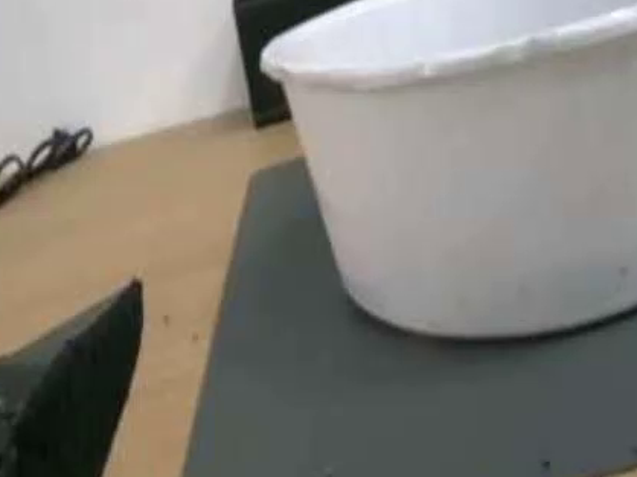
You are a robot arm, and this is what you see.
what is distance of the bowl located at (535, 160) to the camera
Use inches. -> 10.2
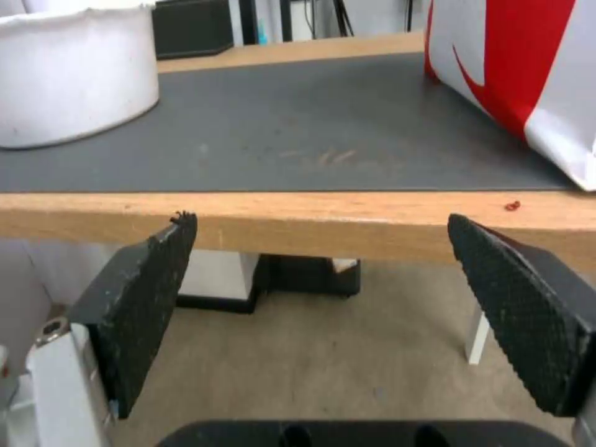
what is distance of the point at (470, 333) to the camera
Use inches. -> 42.0
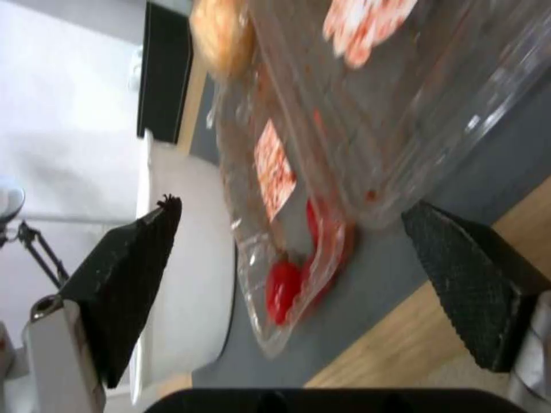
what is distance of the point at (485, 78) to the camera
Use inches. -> 4.3
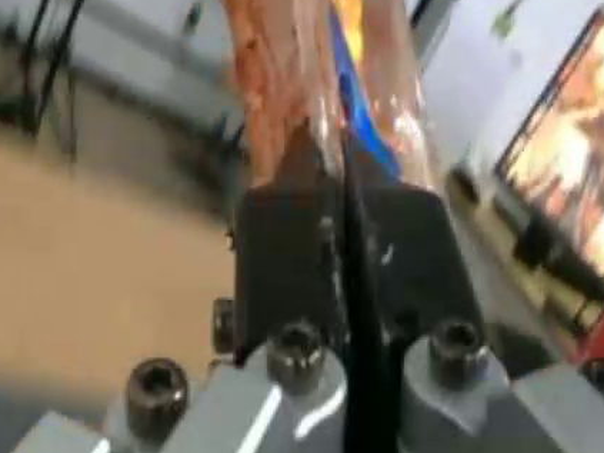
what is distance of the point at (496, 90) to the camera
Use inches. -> 151.5
